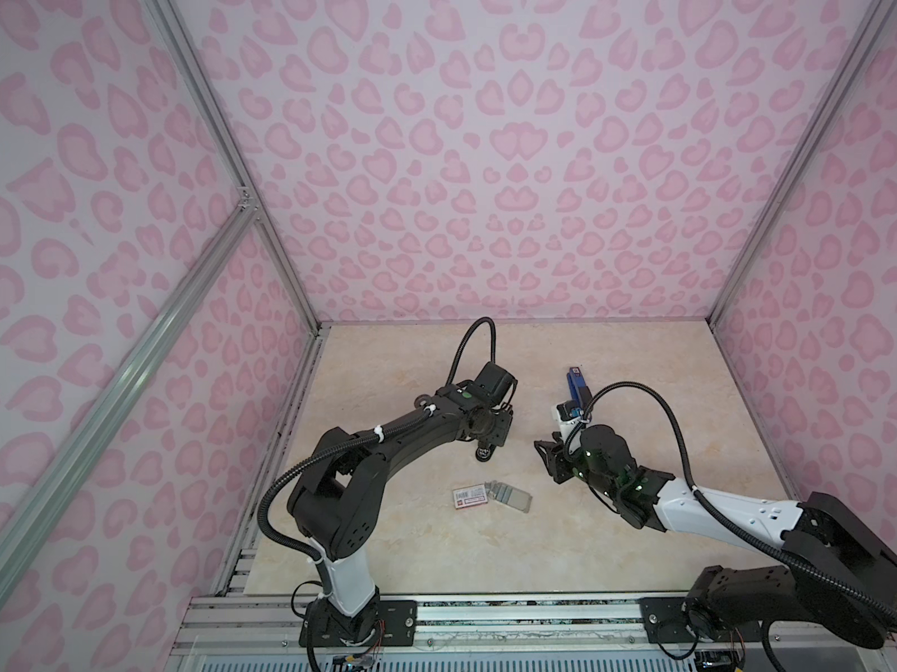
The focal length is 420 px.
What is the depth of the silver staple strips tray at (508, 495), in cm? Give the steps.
Endpoints: (484, 487), (532, 503)
True span ≈ 10.7 cm
Span in the image = √((532 − 484)² + (503 − 487)²) = 51 px
Distance from the camera = focal length × true span / span in the image = 420 × 10.7 / 51 = 88.1 cm
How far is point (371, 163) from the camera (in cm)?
91.2
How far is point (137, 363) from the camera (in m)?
0.631
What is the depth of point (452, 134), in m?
0.874
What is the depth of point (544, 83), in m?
0.808
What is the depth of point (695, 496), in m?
0.570
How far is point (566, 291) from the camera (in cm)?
118.8
